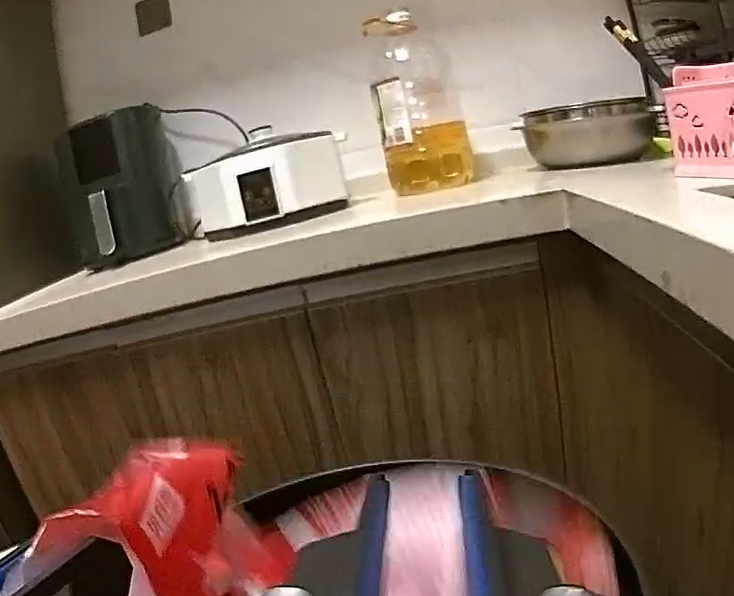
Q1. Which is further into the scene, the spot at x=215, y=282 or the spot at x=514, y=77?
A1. The spot at x=514, y=77

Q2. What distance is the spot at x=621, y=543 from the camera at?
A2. Roughly 19.0 cm

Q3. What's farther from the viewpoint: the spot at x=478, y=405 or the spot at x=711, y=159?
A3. The spot at x=478, y=405

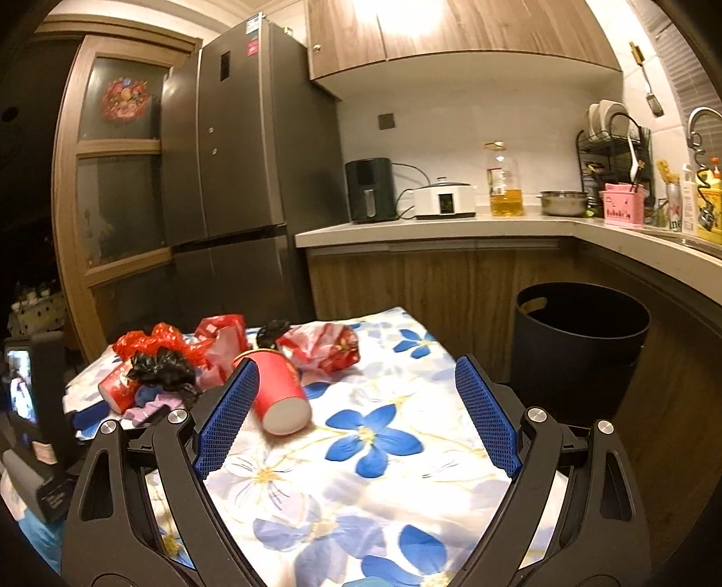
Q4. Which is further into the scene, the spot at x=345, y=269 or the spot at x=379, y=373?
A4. The spot at x=345, y=269

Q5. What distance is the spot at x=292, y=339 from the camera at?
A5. Roughly 34.2 cm

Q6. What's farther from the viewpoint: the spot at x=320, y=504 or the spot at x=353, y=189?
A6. The spot at x=353, y=189

